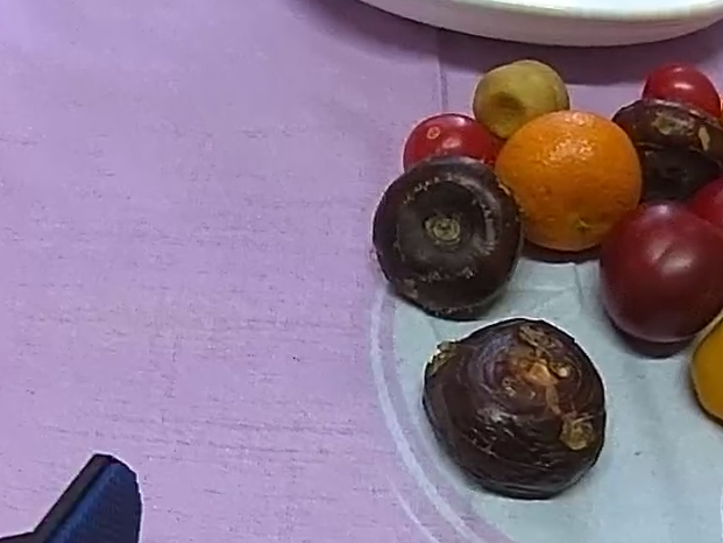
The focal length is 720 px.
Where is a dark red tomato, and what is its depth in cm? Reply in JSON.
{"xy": [664, 267], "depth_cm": 18.3}
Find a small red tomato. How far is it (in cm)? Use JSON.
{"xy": [677, 83], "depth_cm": 24.9}
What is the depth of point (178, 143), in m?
0.245
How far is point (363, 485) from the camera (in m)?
0.171
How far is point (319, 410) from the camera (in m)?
0.184
